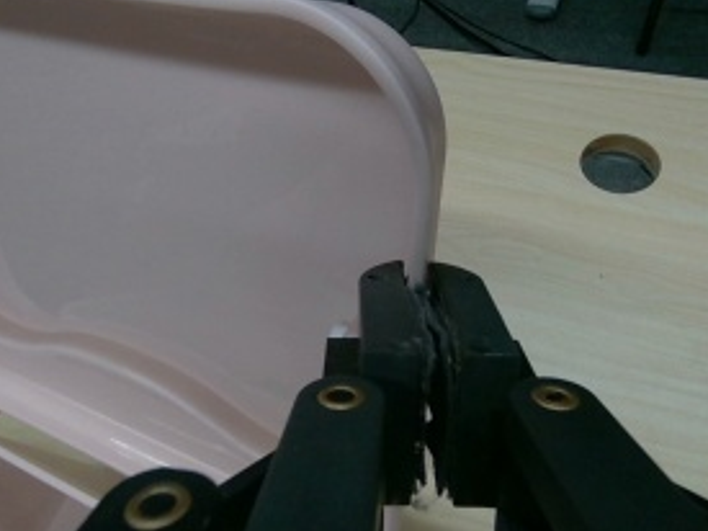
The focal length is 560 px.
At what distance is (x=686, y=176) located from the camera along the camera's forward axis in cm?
34.7

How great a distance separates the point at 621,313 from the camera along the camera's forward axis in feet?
1.031

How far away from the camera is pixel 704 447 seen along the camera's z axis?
0.898 feet

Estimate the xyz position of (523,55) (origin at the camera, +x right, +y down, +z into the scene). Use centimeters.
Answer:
(38.7, -47.8, 126.7)

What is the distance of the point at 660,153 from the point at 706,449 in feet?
0.617

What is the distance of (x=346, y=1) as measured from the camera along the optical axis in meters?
1.473

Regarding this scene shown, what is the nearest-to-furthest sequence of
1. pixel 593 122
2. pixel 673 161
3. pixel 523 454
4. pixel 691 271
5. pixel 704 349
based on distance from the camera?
pixel 523 454
pixel 704 349
pixel 691 271
pixel 673 161
pixel 593 122

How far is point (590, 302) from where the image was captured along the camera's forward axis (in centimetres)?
32.1

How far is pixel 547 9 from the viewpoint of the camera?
1.281 meters

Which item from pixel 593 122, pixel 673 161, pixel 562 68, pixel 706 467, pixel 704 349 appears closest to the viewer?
pixel 706 467

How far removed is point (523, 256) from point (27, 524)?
12.40 inches

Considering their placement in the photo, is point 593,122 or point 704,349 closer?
point 704,349

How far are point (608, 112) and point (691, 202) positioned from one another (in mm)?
87

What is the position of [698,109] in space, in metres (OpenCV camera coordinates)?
(0.232, -0.105, 0.370)

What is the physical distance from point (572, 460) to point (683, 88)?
0.406 m

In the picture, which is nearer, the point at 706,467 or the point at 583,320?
the point at 706,467

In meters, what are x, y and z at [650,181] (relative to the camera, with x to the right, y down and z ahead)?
(0.191, -0.054, 0.355)

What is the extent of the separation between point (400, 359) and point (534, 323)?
0.861 feet

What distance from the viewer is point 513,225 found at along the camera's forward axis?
1.165ft

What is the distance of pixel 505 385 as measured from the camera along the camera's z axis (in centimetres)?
7.7

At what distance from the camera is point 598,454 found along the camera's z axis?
0.061 metres

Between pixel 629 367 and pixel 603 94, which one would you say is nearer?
pixel 629 367

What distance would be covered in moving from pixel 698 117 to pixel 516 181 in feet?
0.424
